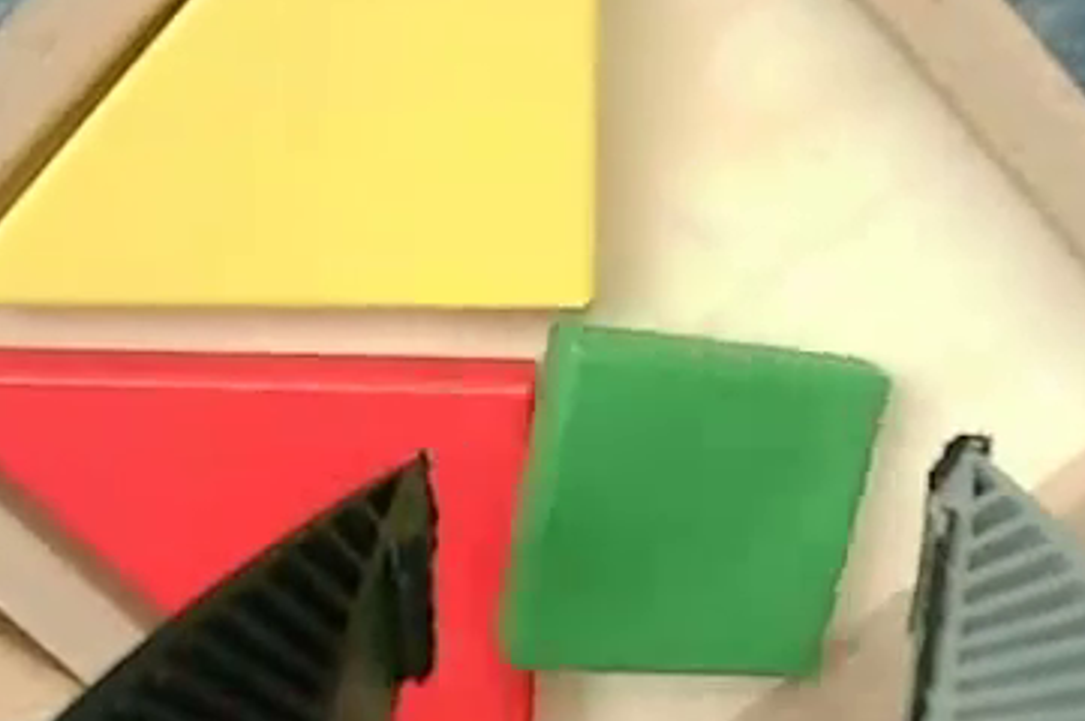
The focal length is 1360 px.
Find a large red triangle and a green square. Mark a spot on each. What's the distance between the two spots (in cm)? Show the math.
Large red triangle: pixel (172, 461), depth ≈ 14.6 cm
Green square: pixel (695, 476), depth ≈ 14.2 cm
Offset in the image plane ≈ 5.6 cm
Depth offset = 14.6 - 14.2 = 0.4 cm
Total distance = √(offset in the image plane² + depth offset²) = √(5.6² + 0.4²) = 5.6 cm
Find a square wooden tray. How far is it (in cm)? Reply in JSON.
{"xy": [855, 166], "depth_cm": 14.1}
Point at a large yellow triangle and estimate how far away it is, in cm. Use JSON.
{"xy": [362, 124], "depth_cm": 13.5}
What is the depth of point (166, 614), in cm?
15.7
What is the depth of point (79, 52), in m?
0.135
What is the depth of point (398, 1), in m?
0.131
